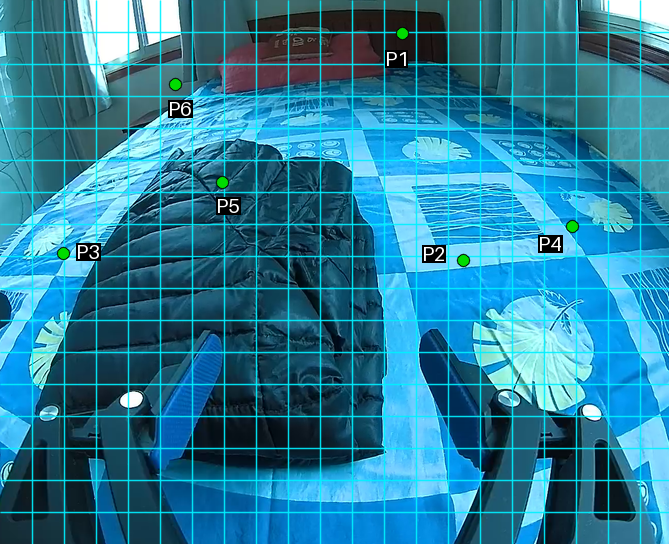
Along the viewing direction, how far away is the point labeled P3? approx. 14.4 inches
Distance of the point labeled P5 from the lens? approx. 11.0 inches
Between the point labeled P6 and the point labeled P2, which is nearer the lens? the point labeled P2
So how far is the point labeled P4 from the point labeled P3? approx. 30.3 inches
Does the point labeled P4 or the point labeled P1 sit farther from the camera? the point labeled P1
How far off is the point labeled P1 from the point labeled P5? approx. 70.7 inches
